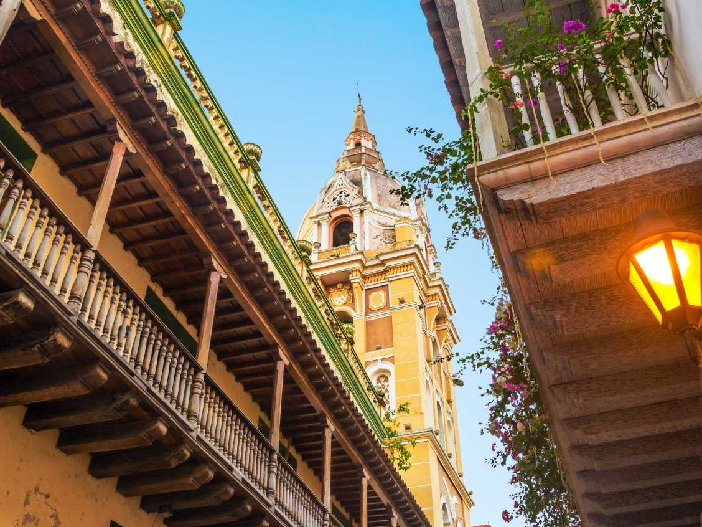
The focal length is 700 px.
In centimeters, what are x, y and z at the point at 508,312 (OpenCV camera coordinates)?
(213, 66, 940)

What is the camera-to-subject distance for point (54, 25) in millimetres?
7041

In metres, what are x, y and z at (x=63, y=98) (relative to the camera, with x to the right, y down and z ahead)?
(-3.38, -1.93, 8.19)

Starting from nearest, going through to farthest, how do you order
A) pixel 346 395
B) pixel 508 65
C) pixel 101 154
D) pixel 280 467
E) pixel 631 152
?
pixel 631 152, pixel 508 65, pixel 101 154, pixel 280 467, pixel 346 395

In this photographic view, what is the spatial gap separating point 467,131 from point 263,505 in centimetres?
561

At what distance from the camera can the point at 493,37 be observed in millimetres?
7985

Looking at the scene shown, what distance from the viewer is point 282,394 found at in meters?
12.8

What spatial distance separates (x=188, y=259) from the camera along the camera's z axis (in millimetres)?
10497

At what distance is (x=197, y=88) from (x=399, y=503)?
34.1 feet

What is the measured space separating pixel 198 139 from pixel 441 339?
23.5 m

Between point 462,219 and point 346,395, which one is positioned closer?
point 462,219

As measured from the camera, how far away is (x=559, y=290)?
5470 mm

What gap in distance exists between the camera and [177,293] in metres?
11.2

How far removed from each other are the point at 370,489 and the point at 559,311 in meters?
11.5

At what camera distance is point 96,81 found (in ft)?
25.0

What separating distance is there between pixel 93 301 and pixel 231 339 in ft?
15.7

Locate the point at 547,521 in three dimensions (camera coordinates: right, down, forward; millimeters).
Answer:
(3585, 4711, 12720)

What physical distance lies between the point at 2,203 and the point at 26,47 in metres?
2.26

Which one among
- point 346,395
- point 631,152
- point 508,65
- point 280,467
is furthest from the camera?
point 346,395

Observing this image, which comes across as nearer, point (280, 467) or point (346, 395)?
point (280, 467)

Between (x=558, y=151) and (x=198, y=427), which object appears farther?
(x=198, y=427)

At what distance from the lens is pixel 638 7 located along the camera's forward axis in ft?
18.7

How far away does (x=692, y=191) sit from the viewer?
4.80 meters
